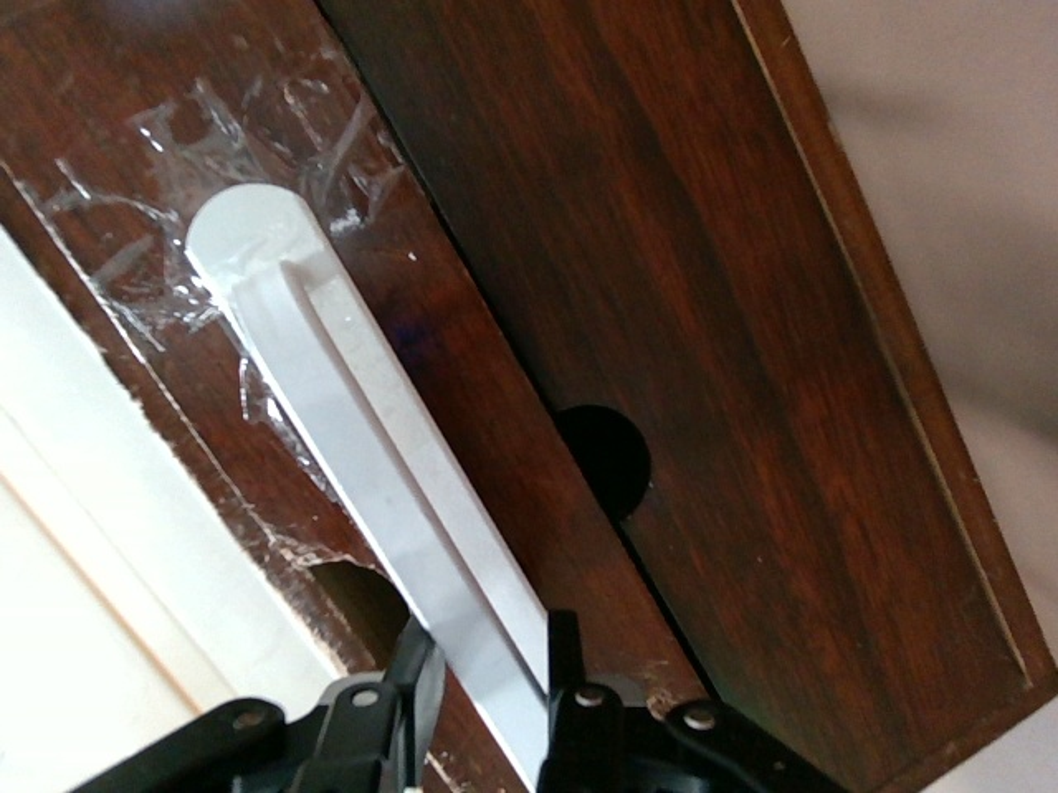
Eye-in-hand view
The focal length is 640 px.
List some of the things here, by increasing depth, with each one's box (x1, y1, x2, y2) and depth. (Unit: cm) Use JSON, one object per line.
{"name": "clear plastic wrap", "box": [0, 3, 407, 649], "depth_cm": 15.8}
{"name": "dark wooden cabinet", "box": [0, 0, 1056, 791], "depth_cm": 19.4}

